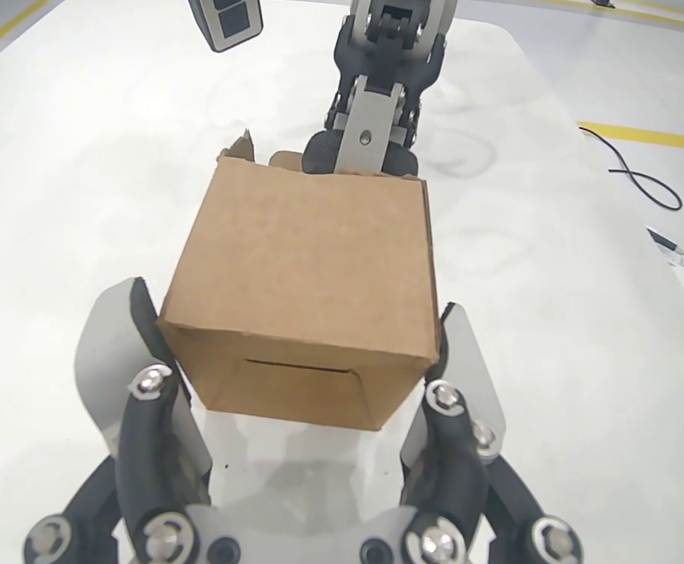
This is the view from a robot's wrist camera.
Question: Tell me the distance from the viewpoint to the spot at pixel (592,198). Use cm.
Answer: 29.3 cm

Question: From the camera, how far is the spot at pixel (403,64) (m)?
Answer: 0.165 m

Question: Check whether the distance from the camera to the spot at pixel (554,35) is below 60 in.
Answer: No

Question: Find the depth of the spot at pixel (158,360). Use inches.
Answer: 3.4 in

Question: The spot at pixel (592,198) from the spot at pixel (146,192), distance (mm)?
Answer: 333 mm

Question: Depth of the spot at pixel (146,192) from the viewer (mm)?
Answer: 236 mm

